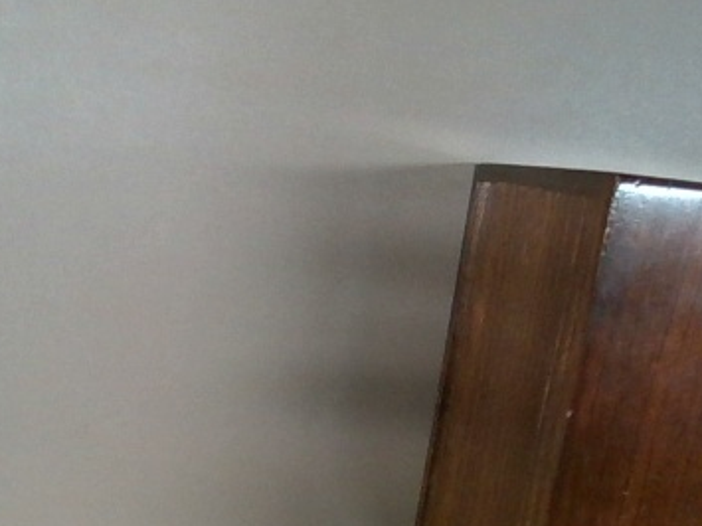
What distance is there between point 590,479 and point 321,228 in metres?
0.261

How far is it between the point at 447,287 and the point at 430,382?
74mm

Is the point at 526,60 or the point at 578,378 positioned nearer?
the point at 578,378

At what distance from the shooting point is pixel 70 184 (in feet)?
1.734

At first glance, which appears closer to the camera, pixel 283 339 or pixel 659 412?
pixel 659 412

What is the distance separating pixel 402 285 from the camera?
572 mm

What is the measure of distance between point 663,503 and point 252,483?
0.998 feet

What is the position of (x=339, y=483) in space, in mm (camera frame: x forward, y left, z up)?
(587, 9, -172)

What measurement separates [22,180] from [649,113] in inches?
17.58

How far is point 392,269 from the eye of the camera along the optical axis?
569mm

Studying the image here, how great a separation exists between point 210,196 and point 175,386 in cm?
14.3

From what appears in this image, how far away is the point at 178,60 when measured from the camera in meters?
0.528

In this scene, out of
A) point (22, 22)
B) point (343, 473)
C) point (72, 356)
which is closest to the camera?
point (22, 22)

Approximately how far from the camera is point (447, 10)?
54.9 centimetres

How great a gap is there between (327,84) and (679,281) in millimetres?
275

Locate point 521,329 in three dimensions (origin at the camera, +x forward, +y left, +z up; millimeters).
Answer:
(444, -95, -38)

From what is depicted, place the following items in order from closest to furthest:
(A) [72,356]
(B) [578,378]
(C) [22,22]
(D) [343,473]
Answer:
1. (B) [578,378]
2. (C) [22,22]
3. (A) [72,356]
4. (D) [343,473]

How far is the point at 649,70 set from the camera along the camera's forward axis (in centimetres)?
57.5

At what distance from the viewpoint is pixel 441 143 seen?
1.840ft

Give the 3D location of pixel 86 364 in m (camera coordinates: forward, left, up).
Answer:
(0.547, 0.196, -0.075)

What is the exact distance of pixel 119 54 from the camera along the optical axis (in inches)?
20.54

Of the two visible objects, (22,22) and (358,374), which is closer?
(22,22)

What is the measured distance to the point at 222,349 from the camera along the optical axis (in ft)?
1.837
